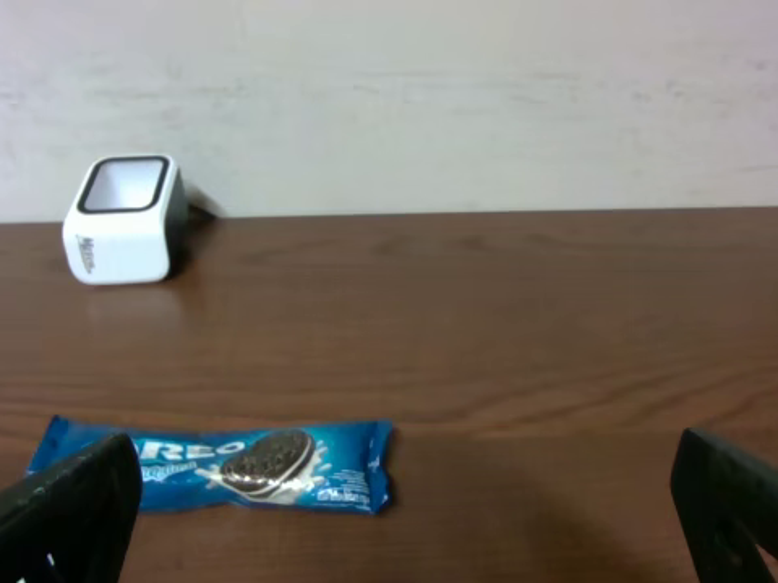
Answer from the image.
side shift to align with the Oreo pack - 3.8 in to the left
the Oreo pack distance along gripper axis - 5.7 in
